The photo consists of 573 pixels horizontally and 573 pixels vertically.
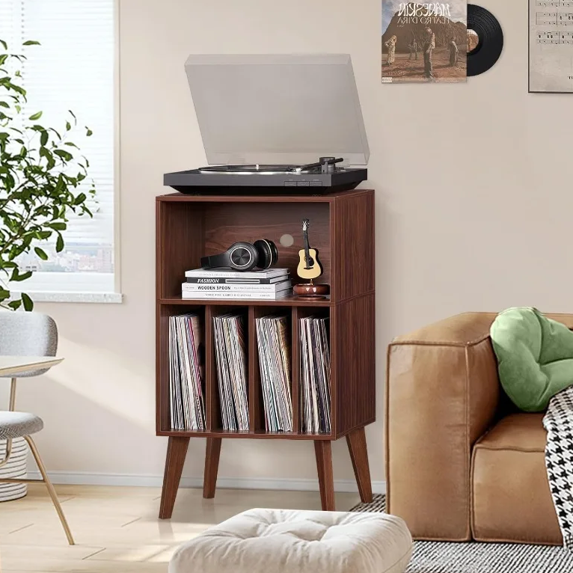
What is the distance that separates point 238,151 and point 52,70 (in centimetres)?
87

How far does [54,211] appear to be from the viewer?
22.6 ft

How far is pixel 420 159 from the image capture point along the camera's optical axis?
6805mm

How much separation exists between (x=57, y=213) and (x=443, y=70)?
1552 mm

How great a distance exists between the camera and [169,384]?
6.37 metres

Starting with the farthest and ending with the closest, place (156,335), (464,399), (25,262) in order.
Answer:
1. (25,262)
2. (156,335)
3. (464,399)

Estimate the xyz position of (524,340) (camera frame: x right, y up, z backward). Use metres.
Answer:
(0.74, -0.17, -5.62)

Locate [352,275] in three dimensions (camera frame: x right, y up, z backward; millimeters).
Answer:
(235, 38, -6419)

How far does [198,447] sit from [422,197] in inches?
53.2

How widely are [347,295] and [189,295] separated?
0.55 m

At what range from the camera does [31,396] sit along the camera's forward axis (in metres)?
7.32

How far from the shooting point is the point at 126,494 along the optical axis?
698cm

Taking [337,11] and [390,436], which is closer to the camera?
[390,436]

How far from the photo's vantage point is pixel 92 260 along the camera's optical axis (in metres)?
7.28

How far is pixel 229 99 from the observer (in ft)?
22.1

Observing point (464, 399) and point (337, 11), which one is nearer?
point (464, 399)

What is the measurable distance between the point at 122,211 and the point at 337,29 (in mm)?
1116

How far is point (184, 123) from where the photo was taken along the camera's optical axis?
7037 millimetres

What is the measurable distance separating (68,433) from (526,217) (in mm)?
2040

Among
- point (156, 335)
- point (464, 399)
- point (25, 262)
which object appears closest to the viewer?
point (464, 399)

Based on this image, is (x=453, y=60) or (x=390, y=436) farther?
(x=453, y=60)

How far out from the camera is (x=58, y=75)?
7.21 meters

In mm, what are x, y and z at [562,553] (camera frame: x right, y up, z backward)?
(764, -739, -5021)
